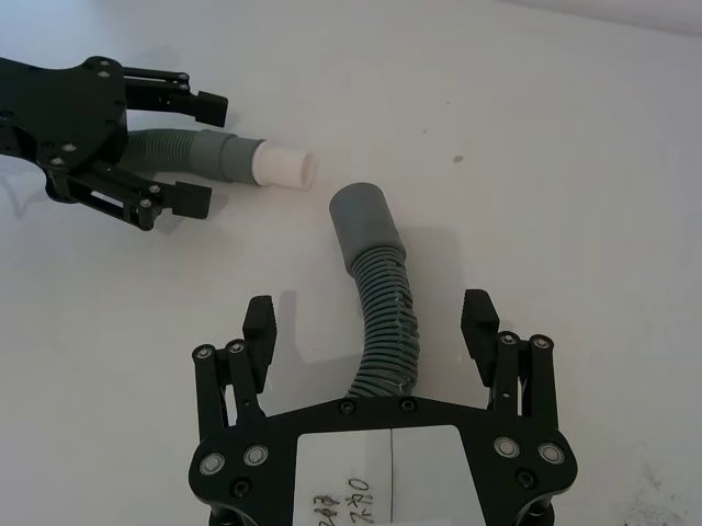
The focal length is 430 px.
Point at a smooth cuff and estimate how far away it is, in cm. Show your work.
Pixel: (362, 218)
Edges: (336, 234), (390, 214)
Apparent span = √((390 - 336)² + (234 - 214)²) = 58 px
Actual span ≈ 2.5 cm
Depth = focal length · actual span / apparent span = 430 · 2.5 / 58 = 18.5 cm
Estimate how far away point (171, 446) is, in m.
0.17
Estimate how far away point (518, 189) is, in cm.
20.9
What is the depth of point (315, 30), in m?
0.30
